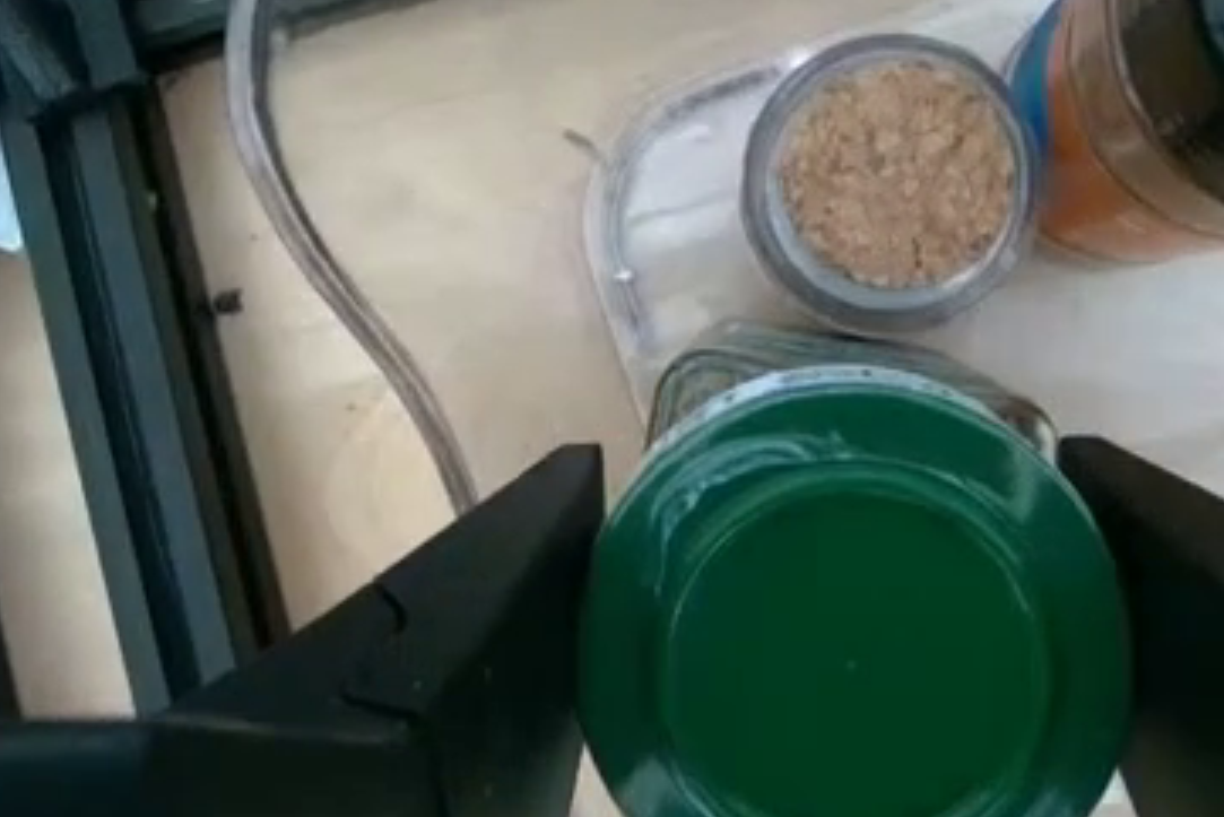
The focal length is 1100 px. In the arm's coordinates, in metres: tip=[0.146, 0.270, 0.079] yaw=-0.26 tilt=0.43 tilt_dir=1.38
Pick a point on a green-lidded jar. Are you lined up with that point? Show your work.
Green-lidded jar: pixel (856, 645)
Where the gripper would land: (819, 475)
Error right in the image ≈ 0.002 m
Error up in the image ≈ -0.010 m
Image right, in the arm's axes = (cos(yaw), sin(yaw)) = (cos(-0.26), sin(-0.26)) = (0.966, -0.257)
Image up, in the arm's axes = (-sin(yaw), cos(yaw)) = (0.257, 0.966)
Move = error right · image right + error up · image up = 0.002 · (0.966, -0.257) + (-0.010) · (0.257, 0.966) = (-0.001, -0.010) m
New position = tip + move = (0.146, 0.270) + (-0.001, -0.010) = (0.145, 0.260) m
Length of the move = √((-0.001)² + (-0.010)²) = 0.010 m
Lined up (within 0.02 m)? 0.010 < 0.02, so yes
